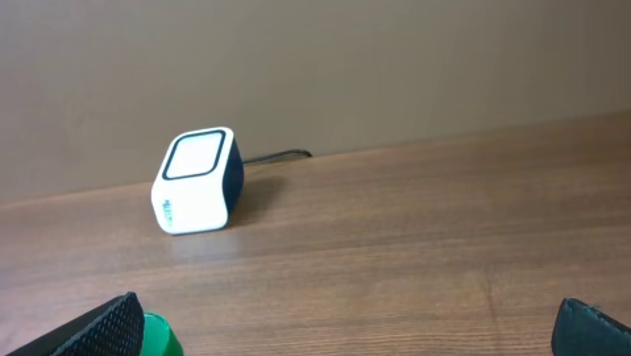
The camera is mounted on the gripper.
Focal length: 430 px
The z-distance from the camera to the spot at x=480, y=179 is 48.1 cm.
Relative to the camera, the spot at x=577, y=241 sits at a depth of 35.5 cm.
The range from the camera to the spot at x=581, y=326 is 8.1 cm.
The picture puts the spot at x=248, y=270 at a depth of 43.2 cm.
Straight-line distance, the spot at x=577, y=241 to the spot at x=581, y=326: 32.7 cm.
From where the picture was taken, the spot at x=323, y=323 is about 34.7 cm away.
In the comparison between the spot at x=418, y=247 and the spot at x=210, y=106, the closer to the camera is the spot at x=418, y=247.
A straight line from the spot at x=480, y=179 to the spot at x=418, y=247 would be 13.7 cm long.
